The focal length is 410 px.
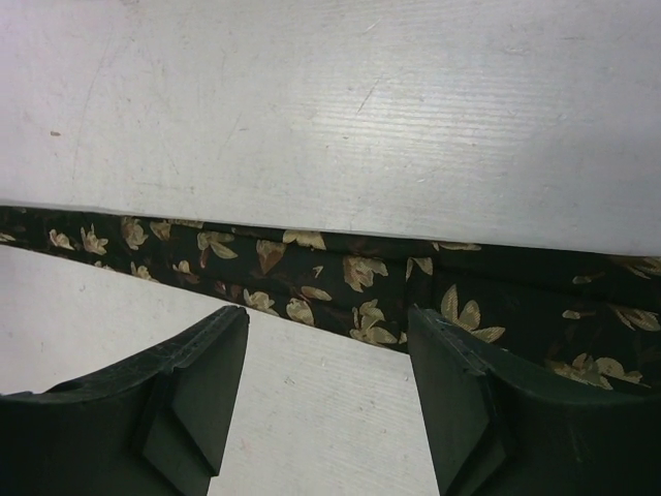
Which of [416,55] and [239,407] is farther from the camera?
[239,407]

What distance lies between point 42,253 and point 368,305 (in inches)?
12.13

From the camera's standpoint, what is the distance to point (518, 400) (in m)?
0.06

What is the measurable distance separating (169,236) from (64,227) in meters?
0.11

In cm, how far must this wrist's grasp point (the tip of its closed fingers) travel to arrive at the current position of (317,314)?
9.8

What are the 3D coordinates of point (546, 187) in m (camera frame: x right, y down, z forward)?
(0.102, -0.028, 0.188)

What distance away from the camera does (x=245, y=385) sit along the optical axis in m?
0.29

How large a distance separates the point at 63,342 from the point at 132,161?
0.671 ft

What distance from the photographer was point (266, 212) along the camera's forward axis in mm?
256

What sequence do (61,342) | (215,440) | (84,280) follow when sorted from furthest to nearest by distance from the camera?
1. (61,342)
2. (84,280)
3. (215,440)

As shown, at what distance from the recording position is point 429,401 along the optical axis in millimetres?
119

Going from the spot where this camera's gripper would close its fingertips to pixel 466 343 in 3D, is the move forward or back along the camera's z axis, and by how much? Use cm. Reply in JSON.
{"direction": "back", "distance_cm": 4.8}

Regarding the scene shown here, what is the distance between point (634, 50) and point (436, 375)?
0.16 meters

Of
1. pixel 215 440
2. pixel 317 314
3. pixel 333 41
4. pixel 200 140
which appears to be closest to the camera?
pixel 215 440

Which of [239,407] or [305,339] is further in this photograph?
[239,407]

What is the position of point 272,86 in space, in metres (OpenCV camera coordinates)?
(-0.033, -0.094, 0.237)

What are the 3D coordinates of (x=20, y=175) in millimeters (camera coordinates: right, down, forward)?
(-273, -63, 357)

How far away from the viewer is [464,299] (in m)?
0.20

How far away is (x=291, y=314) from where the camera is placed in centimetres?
25.6

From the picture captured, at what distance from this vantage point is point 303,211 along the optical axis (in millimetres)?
245

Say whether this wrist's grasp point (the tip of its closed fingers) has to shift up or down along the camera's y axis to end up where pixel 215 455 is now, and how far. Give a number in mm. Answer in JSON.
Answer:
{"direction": "down", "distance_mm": 38}

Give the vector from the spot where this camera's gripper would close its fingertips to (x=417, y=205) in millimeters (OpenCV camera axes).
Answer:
(50, -41, 66)

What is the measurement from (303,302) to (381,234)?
0.209 feet

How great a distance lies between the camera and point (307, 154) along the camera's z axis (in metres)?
0.24

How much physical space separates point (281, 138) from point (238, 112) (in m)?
0.04

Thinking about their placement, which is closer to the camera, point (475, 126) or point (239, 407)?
point (475, 126)

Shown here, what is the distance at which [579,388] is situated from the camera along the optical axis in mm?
73
